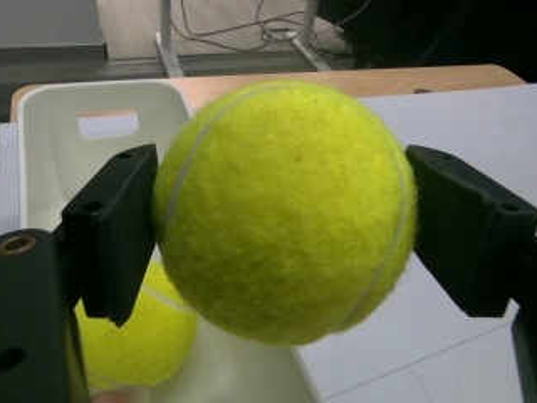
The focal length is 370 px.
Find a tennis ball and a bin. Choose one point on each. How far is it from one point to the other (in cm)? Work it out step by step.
Tennis ball: pixel (286, 209), depth ~ 7.1 cm
Bin: pixel (59, 143), depth ~ 25.6 cm
Difference across the image ~ 15.1 cm
Depth difference = 25.6 - 7.1 = 18.5 cm
Straight-line distance = sqrt(difference across the image**2 + depth difference**2) = sqrt(15.1**2 + 18.5**2) = 23.9 cm
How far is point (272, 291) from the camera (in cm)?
7.4
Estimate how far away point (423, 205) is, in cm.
9.7
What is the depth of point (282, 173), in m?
0.071
